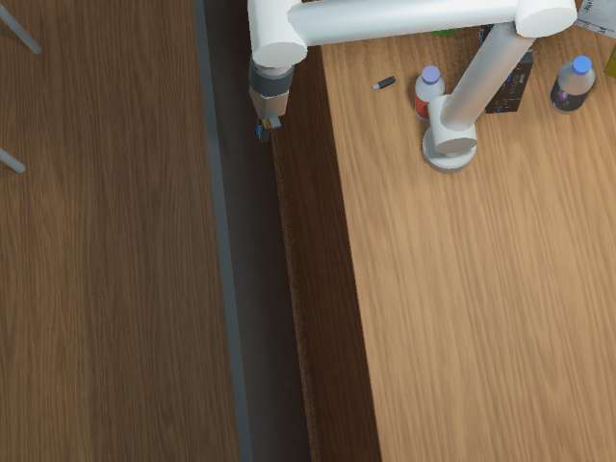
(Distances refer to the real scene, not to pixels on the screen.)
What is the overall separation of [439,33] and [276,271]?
725mm

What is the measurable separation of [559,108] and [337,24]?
0.617 m

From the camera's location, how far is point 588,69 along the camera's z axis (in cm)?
140.4

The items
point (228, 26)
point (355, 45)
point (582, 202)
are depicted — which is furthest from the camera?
point (228, 26)

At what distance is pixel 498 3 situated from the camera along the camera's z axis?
3.362 feet

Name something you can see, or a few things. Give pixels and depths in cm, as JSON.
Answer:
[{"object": "bottle", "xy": [427, 90], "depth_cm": 145.2}]

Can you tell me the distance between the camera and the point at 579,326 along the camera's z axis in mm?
1447

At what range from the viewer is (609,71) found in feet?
5.043

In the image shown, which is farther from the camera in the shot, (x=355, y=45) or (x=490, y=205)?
(x=355, y=45)

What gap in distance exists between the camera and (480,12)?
1.035 metres

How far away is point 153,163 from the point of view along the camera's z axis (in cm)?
240.2

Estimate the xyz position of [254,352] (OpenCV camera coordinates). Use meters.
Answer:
(-0.097, 0.222, 1.517)

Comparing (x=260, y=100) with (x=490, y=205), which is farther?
(x=490, y=205)

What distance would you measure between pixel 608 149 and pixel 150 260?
4.265ft

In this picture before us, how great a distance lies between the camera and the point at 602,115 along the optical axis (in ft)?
5.040

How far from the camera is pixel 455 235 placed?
4.960 ft

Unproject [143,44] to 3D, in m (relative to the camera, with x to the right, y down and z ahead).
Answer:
(-0.493, -0.559, 2.500)

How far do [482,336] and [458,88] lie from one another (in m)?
0.447
